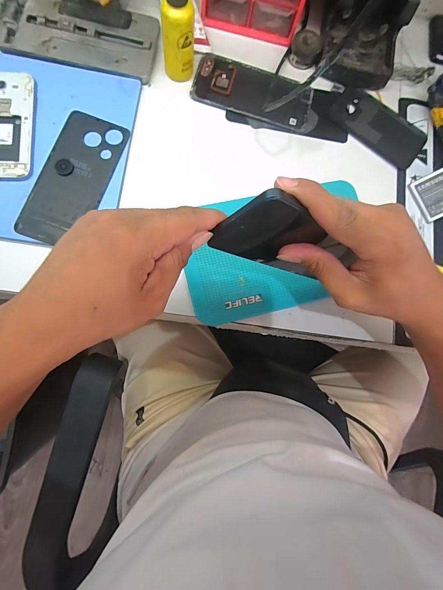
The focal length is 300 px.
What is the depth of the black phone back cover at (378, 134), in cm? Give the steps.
Endpoints: (336, 99), (417, 156)
Physical size ≈ 13.2 cm
Size in pixels = √((417 − 336)² + (156 − 99)²) = 99 px
Depth = focal length × physical size / size in pixels = 300 × 13.2 / 99 = 40.0 cm
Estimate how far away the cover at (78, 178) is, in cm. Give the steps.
Endpoints: (104, 120), (42, 243)
Physical size ≈ 15.4 cm
Size in pixels = √((104 − 42)² + (243 − 120)²) = 138 px
Depth = focal length × physical size / size in pixels = 300 × 15.4 / 138 = 33.5 cm
